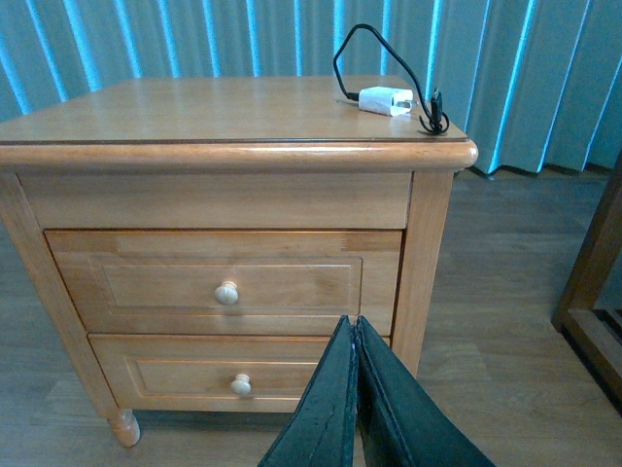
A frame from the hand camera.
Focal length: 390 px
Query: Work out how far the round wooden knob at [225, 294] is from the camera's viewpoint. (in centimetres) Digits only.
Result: 41.0
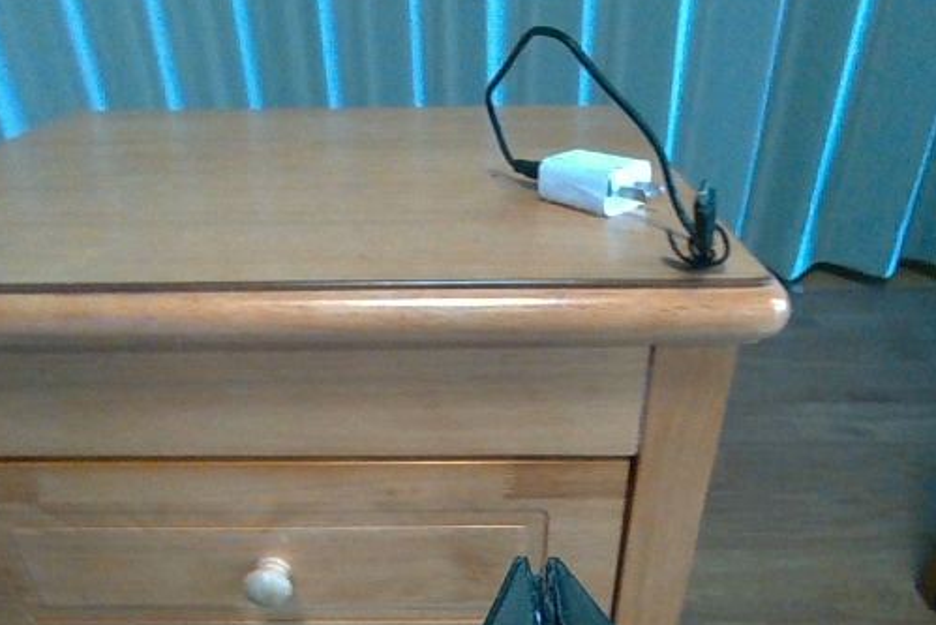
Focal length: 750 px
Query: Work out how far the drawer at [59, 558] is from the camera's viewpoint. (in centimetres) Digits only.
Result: 39.9
